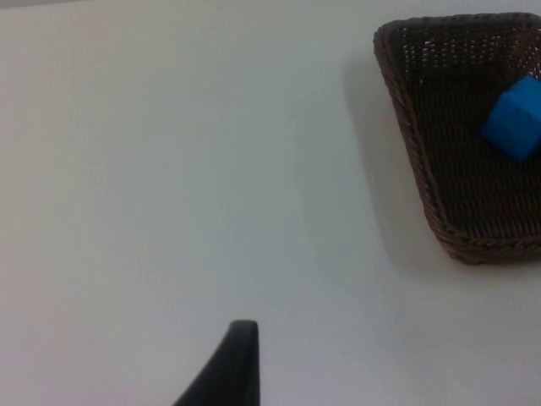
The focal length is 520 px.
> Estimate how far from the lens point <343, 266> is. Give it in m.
0.45 m
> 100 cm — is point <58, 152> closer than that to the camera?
yes
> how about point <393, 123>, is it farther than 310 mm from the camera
yes
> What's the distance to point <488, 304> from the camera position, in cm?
43 cm
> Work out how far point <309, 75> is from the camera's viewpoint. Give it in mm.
603 mm
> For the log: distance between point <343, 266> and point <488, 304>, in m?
0.12 m
